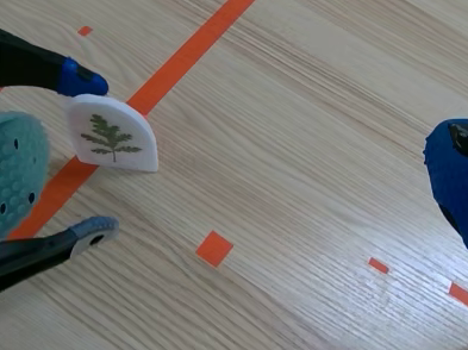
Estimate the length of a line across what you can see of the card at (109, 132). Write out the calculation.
Real size ≈ 5.5 cm
Opposite edges: (68, 128), (155, 137)
Size in pixels = √((155 - 68)² + (137 - 128)²) = 87 px
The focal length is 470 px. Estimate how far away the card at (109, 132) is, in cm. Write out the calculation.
Depth = focal length · real size / size in pixels = 470 · 5.5 / 87 = 29.7 cm
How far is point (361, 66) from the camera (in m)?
0.427
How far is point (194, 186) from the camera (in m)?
0.346
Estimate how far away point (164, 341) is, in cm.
29.3
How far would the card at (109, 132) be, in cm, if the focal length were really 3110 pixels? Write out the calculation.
Depth = focal length · real size / size in pixels = 3110 · 5.5 / 87 = 196.6 cm
